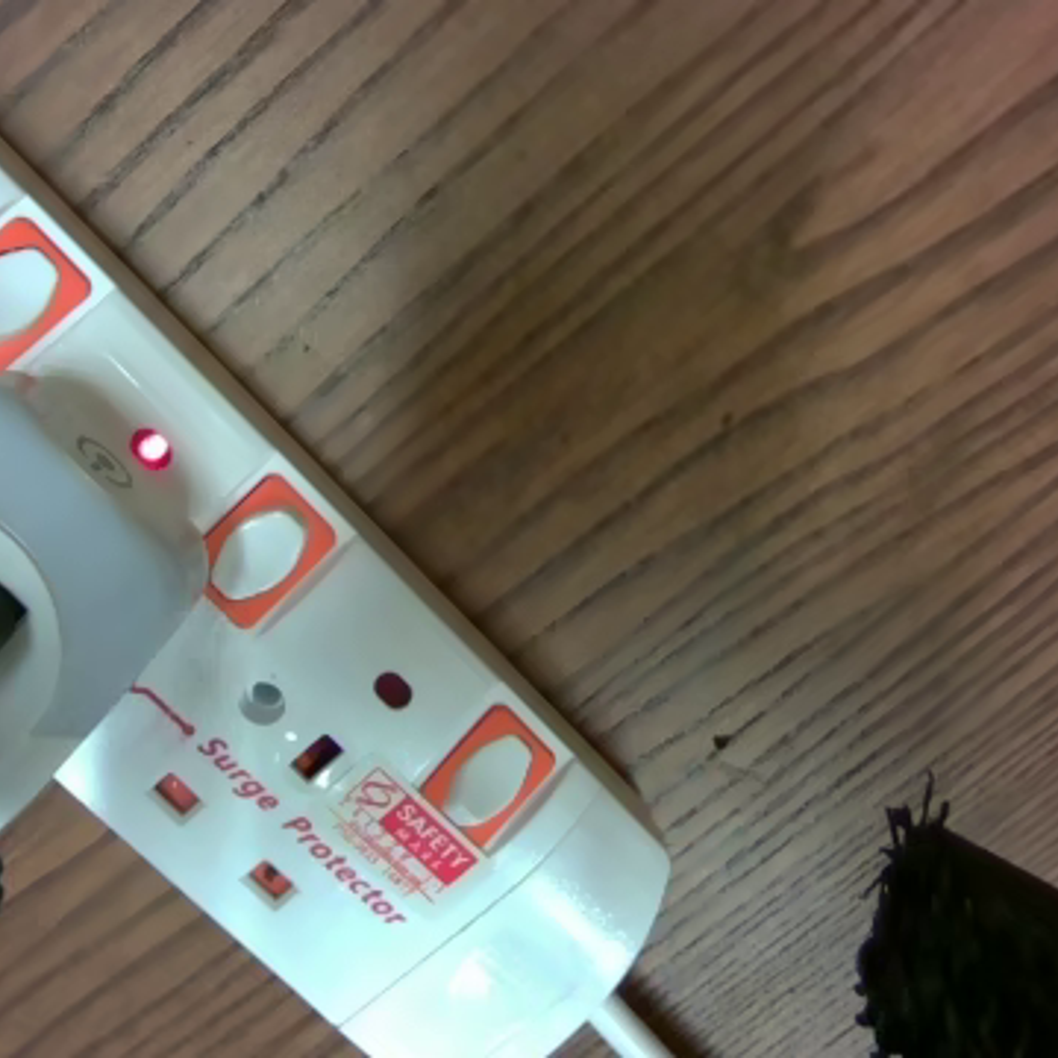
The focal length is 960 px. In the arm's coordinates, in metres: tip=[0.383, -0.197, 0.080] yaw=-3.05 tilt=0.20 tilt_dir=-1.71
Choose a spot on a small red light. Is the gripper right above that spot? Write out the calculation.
Small red light: pixel (151, 451)
Going straight down, the gripper lands at: (413, 644)
Gap right in the picture: about -0.041 m
Gap up in the picture: about 0.033 m
Picture right, in the arm's axes = (cos(yaw), sin(yaw)) = (cos(-3.05), sin(-3.05)) = (-0.996, -0.091)
Picture up, in the arm's axes = (-sin(yaw), cos(yaw)) = (0.091, -0.996)
Move = gap right * picture right + gap up * picture up = -0.041 * (-0.996, -0.091) + 0.033 * (0.091, -0.996) = (0.044, -0.029) m
Target = tip + move = (0.383, -0.197) + (0.044, -0.029) = (0.427, -0.226) m
Length of the move = sqrt(0.044^2 + (-0.029)^2) = 0.053 m
Lined up (within 0.02 m)? 0.053 >= 0.02, so no
